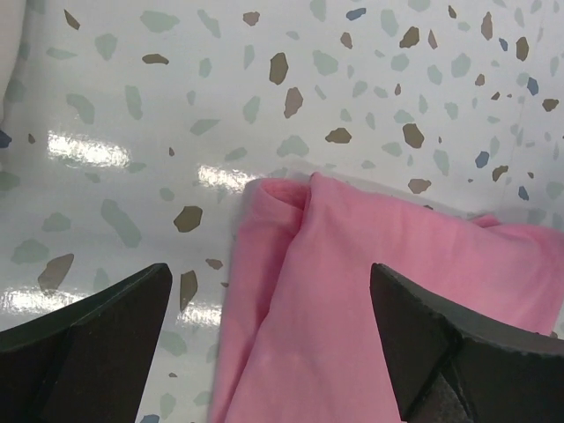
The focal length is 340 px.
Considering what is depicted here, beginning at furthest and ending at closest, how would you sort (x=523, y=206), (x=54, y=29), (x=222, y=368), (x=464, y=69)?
(x=523, y=206) → (x=464, y=69) → (x=222, y=368) → (x=54, y=29)

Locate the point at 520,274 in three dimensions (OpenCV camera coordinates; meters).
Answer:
(0.174, 0.045, 0.254)

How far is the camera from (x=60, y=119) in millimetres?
187

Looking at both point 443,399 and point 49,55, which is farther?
point 49,55

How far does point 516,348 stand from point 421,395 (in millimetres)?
43

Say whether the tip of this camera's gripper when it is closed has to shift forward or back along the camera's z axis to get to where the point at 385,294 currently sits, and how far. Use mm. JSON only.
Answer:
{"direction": "back", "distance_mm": 22}

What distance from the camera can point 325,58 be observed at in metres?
0.231

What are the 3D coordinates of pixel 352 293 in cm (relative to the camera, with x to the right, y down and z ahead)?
(4.3, 5.2, 22.6)

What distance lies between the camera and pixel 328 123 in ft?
0.773

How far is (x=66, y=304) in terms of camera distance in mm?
197

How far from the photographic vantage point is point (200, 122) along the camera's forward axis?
0.210 meters

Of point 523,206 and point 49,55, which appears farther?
point 523,206

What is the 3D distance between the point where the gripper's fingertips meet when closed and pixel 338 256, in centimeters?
8.2

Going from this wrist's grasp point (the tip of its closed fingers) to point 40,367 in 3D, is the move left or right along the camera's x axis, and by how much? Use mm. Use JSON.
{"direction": "left", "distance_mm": 42}

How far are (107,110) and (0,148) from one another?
0.057m

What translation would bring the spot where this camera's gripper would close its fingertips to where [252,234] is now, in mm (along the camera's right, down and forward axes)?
(-14, -11, 73)

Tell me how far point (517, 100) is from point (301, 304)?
250 mm

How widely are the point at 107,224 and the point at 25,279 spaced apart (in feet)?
0.171

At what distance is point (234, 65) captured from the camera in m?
0.213

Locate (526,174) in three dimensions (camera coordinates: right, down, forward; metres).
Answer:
(0.209, -0.035, 0.297)

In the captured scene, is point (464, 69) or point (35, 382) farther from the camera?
point (464, 69)

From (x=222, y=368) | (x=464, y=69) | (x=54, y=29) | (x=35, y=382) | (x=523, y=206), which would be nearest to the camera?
(x=35, y=382)

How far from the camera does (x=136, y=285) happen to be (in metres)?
0.115

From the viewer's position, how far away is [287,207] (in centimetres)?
21.5

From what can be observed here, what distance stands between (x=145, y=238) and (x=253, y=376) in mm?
111

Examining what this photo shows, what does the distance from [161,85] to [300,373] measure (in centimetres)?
19.6

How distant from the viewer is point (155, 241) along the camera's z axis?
0.684 feet
